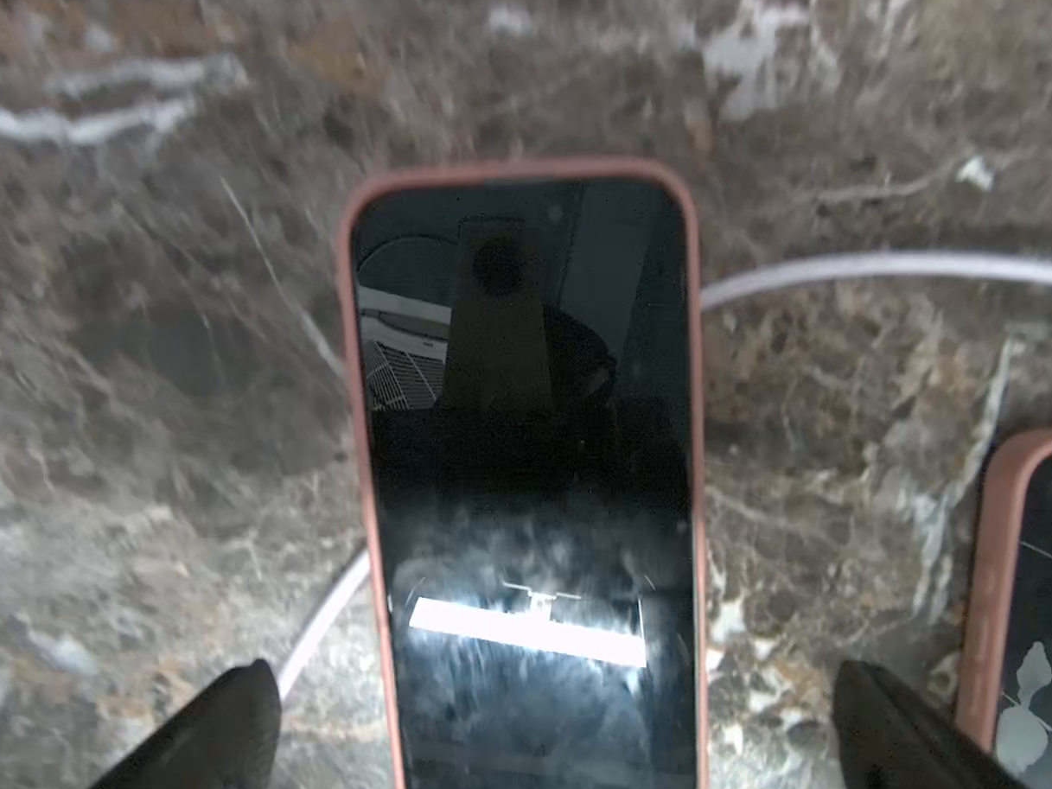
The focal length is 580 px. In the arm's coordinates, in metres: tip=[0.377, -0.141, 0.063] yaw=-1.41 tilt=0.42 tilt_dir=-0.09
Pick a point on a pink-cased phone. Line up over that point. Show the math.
Pink-cased phone: at (527, 505)
Going straight down, the gripper lands at: (534, 585)
Offset right in the image ≈ -0.001 m
Offset up in the image ≈ 0.017 m
Image right, in the arm's axes = (cos(yaw), sin(yaw)) = (cos(-1.41), sin(-1.41)) = (0.160, -0.987)
Image up, in the arm's axes = (-sin(yaw), cos(yaw)) = (0.987, 0.160)
Move = offset right × image right + offset up × image up = -0.001 × (0.160, -0.987) + 0.017 × (0.987, 0.160) = (0.017, 0.004) m
Goal = tip + move = (0.377, -0.141) + (0.017, 0.004) = (0.394, -0.137) m
Length of the move = √(0.017² + 0.004²) = 0.017 m
Lined up before the move (within 0.02 m)? 0.017 < 0.02, so yes
